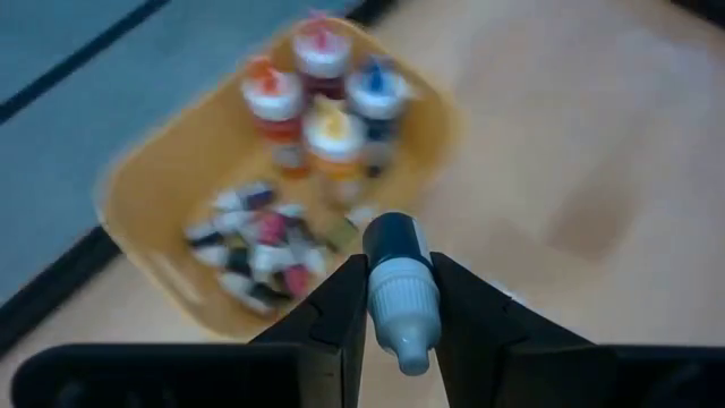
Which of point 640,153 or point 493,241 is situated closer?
point 493,241

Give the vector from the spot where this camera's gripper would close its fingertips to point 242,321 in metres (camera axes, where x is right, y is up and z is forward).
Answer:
(-0.086, -0.052, 0.117)

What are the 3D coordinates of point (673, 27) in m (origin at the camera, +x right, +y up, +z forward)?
(0.305, 0.178, 0.360)

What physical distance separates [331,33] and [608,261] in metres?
0.26

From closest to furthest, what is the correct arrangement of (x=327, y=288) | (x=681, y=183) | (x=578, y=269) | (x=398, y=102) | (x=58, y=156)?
(x=327, y=288), (x=398, y=102), (x=578, y=269), (x=681, y=183), (x=58, y=156)

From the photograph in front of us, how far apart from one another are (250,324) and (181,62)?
1470mm

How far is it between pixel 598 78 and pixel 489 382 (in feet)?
1.22

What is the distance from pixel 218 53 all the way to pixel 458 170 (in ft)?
4.58

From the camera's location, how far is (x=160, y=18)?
147.1 centimetres

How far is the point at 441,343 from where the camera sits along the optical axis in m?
0.09

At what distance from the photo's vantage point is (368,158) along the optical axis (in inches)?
10.65

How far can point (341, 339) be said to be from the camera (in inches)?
2.30

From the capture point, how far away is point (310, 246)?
26.9 centimetres

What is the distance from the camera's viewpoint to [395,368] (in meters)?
0.26

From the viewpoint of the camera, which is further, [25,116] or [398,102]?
[25,116]

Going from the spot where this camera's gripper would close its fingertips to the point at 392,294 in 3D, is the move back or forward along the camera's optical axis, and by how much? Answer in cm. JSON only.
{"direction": "back", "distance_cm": 2.7}

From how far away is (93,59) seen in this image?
4.612 feet

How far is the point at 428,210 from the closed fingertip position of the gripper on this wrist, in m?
0.19

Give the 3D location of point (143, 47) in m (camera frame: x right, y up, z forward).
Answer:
(-0.874, 0.630, 1.426)

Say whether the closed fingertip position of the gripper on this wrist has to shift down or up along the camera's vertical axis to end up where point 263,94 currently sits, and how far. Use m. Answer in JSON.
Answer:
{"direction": "up", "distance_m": 0.085}

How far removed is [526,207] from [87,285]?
0.34 m

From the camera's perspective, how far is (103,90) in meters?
1.36

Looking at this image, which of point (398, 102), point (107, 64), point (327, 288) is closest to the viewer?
point (327, 288)

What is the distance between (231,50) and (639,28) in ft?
4.54

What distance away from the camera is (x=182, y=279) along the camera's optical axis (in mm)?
220

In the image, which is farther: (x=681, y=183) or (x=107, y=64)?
(x=107, y=64)

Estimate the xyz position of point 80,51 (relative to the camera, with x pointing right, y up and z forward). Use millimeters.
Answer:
(-1115, 610, 1419)
